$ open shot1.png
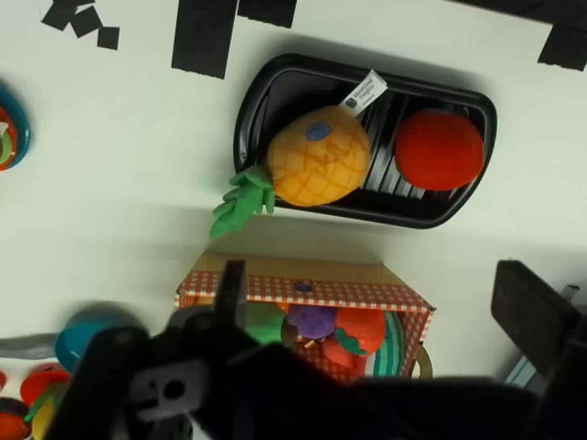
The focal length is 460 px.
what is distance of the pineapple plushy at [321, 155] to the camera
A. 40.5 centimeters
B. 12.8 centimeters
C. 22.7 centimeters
A
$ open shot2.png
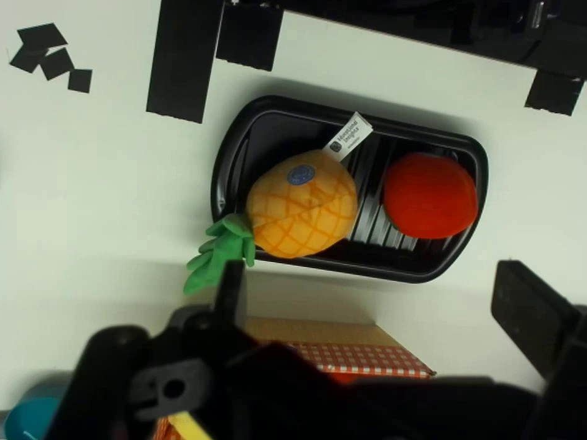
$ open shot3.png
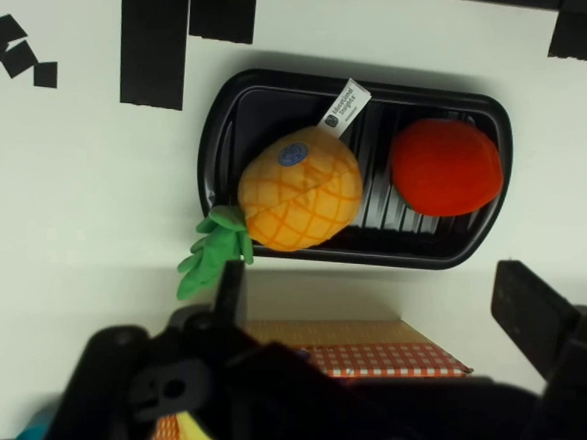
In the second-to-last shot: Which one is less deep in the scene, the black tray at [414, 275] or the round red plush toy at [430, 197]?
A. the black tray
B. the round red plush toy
B
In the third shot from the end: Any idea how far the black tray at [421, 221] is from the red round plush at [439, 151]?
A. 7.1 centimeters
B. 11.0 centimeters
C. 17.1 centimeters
B
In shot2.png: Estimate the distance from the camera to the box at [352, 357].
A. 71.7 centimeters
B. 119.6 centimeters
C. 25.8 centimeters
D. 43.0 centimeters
D
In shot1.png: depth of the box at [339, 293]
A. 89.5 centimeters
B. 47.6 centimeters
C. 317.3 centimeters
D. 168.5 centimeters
B
